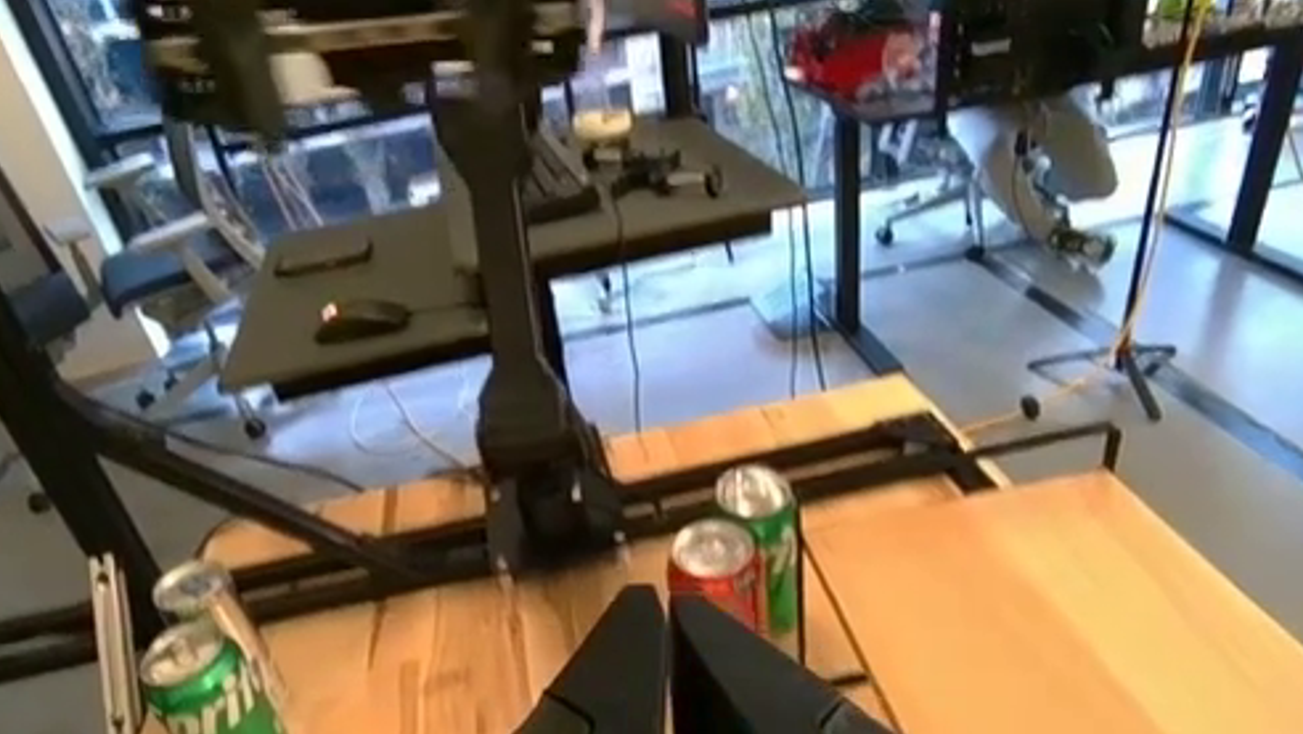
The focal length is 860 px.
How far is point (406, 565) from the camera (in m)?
0.770
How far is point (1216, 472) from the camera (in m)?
2.001
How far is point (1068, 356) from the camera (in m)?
2.481
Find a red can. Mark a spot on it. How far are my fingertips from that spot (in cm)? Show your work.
Where the fingertips would meet: pixel (685, 619), depth ~ 10.9 cm
Red can: pixel (711, 565), depth ~ 56.0 cm
Ahead = object depth - fingertip depth = 56.0 - 10.9 = 45.1 cm
Right of the fingertips ~ 6.0 cm
Down from the fingertips ~ 4.2 cm
Distance = sqrt(ahead**2 + right**2 + down**2) = sqrt(45.1**2 + 6.0**2 + 4.2**2) = 45.7 cm
